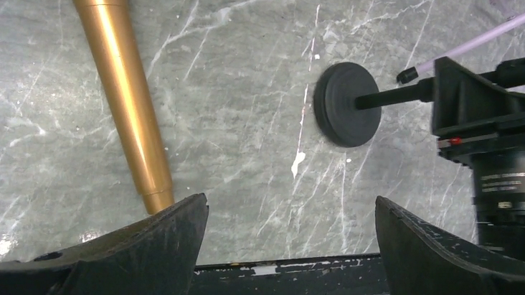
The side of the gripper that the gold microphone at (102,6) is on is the left.
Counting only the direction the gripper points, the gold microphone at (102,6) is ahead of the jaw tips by 156mm.
